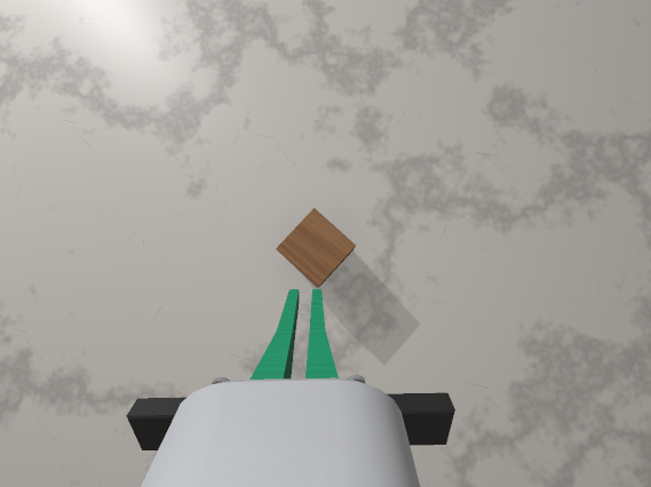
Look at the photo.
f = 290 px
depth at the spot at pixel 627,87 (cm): 29
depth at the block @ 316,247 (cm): 24
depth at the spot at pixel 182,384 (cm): 28
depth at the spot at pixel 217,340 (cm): 28
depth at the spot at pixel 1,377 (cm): 29
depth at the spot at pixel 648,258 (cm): 27
